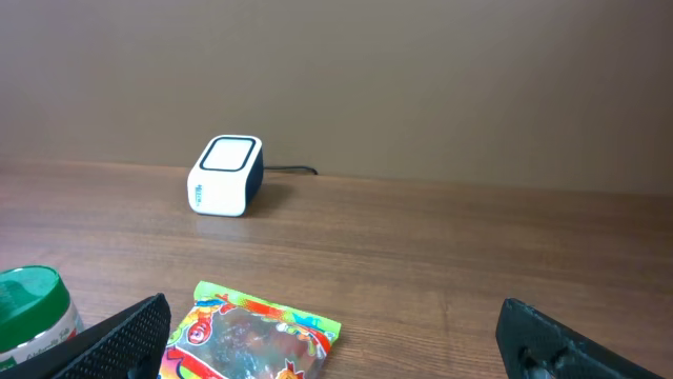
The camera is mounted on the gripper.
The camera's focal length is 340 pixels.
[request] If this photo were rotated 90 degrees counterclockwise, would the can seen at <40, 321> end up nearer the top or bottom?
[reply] bottom
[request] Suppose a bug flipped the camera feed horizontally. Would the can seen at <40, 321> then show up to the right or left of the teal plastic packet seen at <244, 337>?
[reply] right
